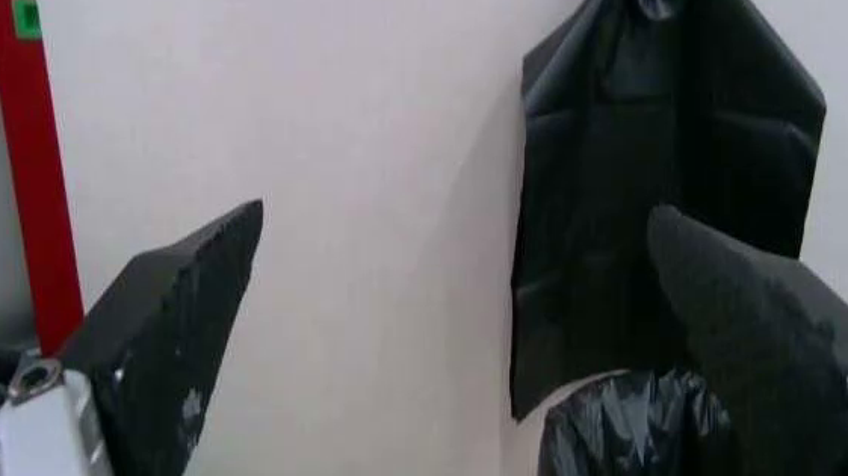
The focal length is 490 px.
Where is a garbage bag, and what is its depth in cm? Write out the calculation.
Position in the image: (664, 95)
Opposite edges: (527, 131), (817, 146)
Apparent size = √((817 - 527)² + (146 - 131)²) = 290 px
Actual size ≈ 25.7 cm
Distance from the camera = focal length · actual size / apparent size = 490 · 25.7 / 290 = 43.4 cm
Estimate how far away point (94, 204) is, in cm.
52.6
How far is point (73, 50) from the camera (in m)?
0.495
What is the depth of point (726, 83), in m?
0.451
